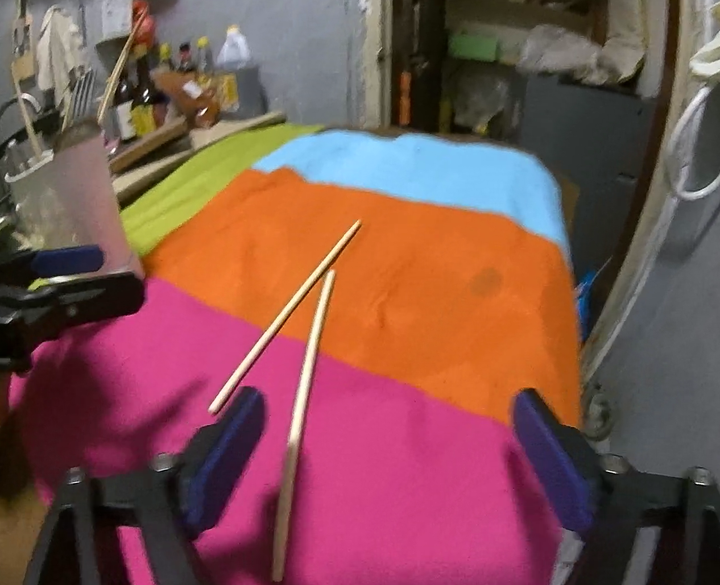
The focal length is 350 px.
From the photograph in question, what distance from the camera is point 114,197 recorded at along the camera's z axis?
223 mm

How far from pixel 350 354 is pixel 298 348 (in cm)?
3.0

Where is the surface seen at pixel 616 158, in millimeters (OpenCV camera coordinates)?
(807, -435, 834)

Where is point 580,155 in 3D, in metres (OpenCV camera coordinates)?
(0.682, -0.435, 0.877)

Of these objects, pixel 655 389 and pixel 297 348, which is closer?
pixel 297 348

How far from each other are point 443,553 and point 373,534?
2.9 cm

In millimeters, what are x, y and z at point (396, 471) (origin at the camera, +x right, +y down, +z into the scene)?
(14, 75, 133)

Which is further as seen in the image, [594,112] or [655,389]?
[594,112]

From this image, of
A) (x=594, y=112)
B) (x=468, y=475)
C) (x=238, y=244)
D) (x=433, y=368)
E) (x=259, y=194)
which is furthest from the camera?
(x=594, y=112)

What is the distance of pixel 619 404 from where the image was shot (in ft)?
2.562

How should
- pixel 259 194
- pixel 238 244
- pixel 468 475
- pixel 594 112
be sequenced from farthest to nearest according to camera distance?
pixel 594 112, pixel 259 194, pixel 238 244, pixel 468 475

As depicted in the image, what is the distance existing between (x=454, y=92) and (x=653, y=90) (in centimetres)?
112.4

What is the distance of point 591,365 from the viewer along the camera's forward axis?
2.966ft

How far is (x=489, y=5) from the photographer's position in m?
1.293

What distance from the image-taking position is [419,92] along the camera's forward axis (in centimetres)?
128.2

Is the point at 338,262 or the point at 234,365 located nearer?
the point at 234,365

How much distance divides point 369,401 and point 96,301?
0.132 metres

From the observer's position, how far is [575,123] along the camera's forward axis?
2.704ft

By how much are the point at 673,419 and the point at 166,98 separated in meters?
1.444

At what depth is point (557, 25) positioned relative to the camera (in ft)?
3.971

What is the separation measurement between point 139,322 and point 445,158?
359mm

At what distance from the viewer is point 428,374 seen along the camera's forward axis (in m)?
0.173

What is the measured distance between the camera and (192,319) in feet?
0.713
